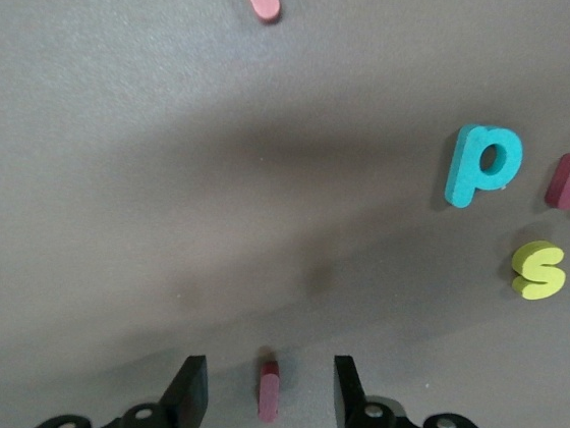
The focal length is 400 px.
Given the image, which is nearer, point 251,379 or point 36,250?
point 36,250

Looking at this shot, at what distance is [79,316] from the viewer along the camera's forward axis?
0.534ft

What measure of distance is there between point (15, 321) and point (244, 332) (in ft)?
0.307

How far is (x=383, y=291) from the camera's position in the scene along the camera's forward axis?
6.64 inches

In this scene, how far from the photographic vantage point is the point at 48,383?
171 millimetres

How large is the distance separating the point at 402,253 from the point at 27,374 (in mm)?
169

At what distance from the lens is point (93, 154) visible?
0.473ft

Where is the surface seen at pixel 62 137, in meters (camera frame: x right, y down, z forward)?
(-0.079, -0.027, 0.142)

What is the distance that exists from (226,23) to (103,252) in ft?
0.316

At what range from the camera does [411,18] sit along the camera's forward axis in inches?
5.41

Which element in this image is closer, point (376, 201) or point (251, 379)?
point (376, 201)

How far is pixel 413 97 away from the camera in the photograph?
5.72 inches

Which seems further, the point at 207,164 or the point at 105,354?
the point at 105,354

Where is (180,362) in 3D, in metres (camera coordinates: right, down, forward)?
(-0.046, 0.065, 0.172)

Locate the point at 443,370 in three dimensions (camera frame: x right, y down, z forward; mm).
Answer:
(76, 75, 183)

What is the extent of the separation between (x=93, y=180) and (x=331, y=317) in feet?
0.361

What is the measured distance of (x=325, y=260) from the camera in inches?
6.39

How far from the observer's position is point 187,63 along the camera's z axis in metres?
0.137

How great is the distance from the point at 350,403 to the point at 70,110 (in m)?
0.136

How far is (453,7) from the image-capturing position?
5.39 inches
